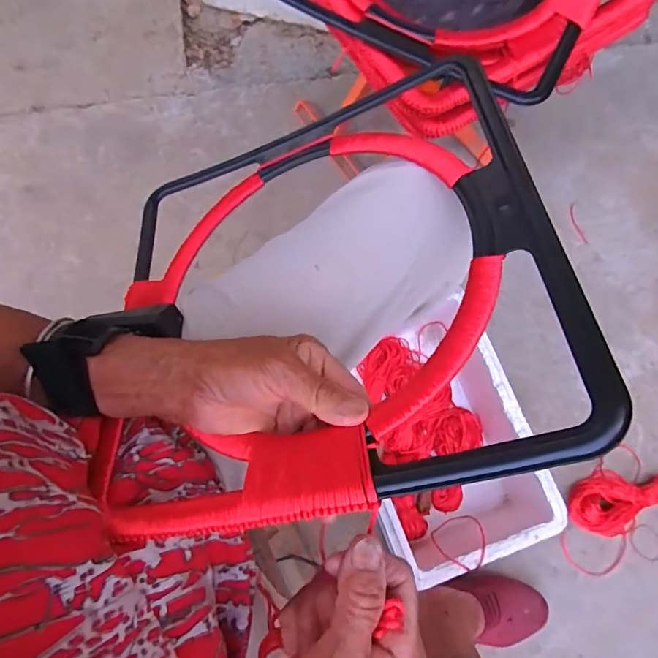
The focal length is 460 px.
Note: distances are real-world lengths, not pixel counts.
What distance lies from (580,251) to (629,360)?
7.96 inches

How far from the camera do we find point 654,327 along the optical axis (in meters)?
0.788

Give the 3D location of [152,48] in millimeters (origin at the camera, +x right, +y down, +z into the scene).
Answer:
(-349, -554, 901)

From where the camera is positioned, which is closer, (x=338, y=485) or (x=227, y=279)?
(x=338, y=485)

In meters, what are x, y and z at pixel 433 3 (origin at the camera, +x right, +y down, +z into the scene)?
(0.121, -0.379, 0.531)

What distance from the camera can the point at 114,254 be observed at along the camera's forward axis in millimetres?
825

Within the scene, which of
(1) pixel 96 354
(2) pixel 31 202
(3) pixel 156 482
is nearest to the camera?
(1) pixel 96 354

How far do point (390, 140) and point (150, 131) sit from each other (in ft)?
2.170

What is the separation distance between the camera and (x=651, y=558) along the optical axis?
2.272ft

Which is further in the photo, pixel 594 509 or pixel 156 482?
pixel 594 509

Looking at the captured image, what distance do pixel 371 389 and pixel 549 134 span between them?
0.589 meters

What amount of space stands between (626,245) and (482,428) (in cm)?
43.4

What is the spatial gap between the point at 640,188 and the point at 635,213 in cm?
5.7

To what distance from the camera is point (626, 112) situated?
91.1 centimetres

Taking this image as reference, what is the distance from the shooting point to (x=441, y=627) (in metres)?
0.539

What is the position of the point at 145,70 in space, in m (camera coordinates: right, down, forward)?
(-0.358, -0.505, 0.891)

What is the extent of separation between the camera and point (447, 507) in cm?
66.4

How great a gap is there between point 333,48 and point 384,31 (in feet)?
1.718

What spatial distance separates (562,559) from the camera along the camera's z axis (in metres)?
0.684

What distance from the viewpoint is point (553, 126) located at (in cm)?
85.7

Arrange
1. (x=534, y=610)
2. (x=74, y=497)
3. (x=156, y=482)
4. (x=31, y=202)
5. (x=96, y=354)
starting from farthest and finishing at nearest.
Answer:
1. (x=31, y=202)
2. (x=534, y=610)
3. (x=156, y=482)
4. (x=96, y=354)
5. (x=74, y=497)

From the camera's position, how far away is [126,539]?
0.278 m
